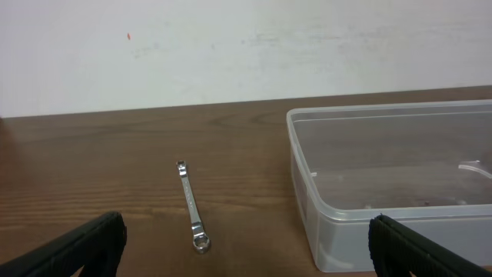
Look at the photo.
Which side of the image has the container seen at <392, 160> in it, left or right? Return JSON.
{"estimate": "right"}
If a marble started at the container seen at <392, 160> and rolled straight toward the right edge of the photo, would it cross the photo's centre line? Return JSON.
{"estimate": "no"}
